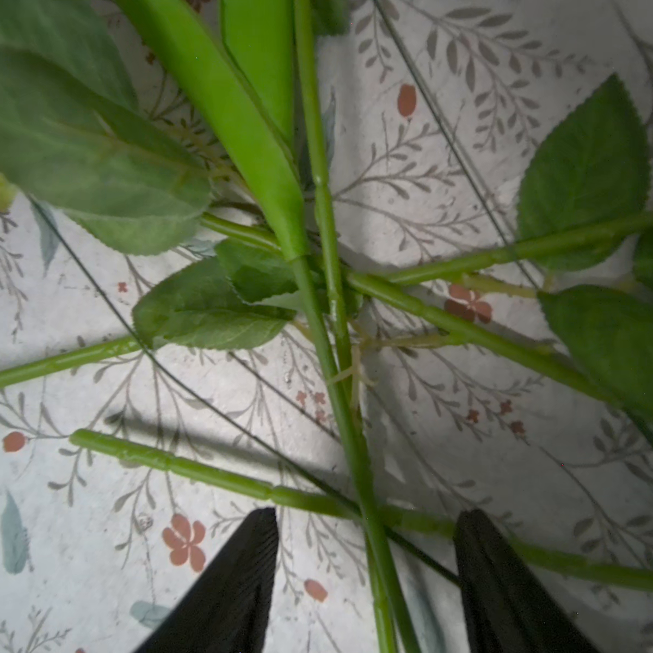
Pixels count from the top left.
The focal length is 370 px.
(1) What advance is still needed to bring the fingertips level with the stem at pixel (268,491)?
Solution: About 2.1 cm.
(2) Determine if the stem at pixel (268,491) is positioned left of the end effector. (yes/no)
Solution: Yes.
